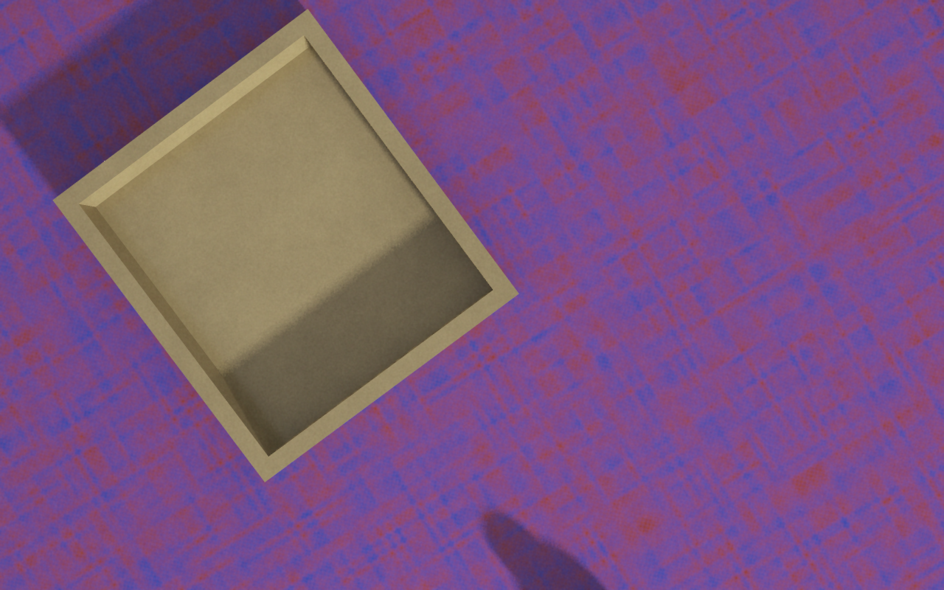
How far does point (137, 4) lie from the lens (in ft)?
1.056

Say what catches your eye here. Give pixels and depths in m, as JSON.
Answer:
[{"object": "tray", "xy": [285, 245], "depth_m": 0.321}]

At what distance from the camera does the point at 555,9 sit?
322 mm

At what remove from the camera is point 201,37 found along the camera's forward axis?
1.057 feet

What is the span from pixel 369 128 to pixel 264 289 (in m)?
0.064

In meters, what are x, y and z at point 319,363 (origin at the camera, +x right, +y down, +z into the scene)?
(-0.051, 0.023, 0.322)

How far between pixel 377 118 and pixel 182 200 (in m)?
0.072

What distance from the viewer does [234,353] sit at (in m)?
0.322

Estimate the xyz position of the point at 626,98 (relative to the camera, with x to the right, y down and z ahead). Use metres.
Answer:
(0.052, -0.066, 0.323)

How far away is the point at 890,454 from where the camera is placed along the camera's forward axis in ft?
1.069

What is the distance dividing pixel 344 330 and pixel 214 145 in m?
0.075

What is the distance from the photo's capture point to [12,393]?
12.80 inches

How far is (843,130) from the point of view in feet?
1.061

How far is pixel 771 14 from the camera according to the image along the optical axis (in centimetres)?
32.2
